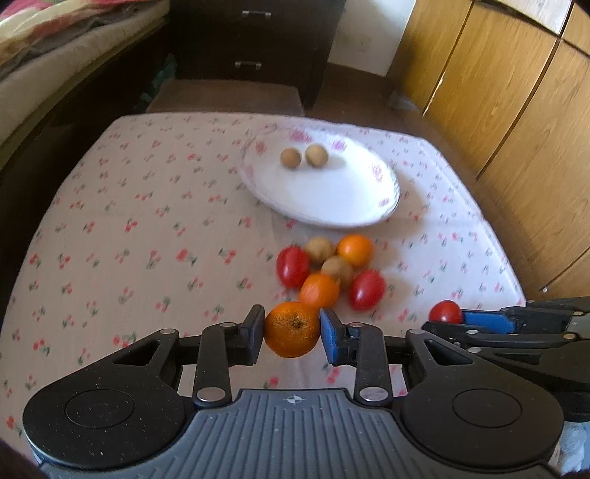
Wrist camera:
does the white floral plate at pixel (384, 192) sit further than 30 in away from the lens
(yes/no)
No.
What's the camera's distance to the dark drawer cabinet at pixel (254, 44)? (in inches)
29.3
Tell me which of the spot at (362, 117) and the spot at (279, 49) sits nearer to the lens.
spot at (279, 49)
What is the distance between the white floral plate at pixel (384, 192) and the dark drawer cabinet at pixel (254, 44), measured point to point? (in inches)
31.5
